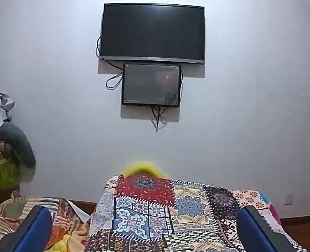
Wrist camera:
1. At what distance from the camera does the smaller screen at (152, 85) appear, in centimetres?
161.8 centimetres
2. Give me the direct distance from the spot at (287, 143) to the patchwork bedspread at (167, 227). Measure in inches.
55.4 inches
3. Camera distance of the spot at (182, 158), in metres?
1.743 metres
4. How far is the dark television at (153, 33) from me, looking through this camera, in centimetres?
160.0 centimetres
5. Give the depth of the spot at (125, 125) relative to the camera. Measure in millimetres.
1716 millimetres
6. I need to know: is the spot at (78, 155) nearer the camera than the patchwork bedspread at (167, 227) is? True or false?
False
